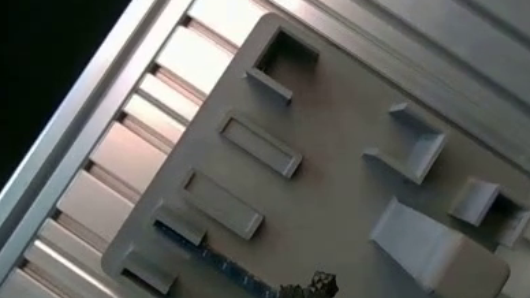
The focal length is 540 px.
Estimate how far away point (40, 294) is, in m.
0.363
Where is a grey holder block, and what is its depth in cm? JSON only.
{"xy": [448, 264], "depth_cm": 22.2}
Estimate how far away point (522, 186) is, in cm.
36.2
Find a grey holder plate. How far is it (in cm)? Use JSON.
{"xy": [280, 177], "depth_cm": 36.0}
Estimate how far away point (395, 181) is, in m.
0.360
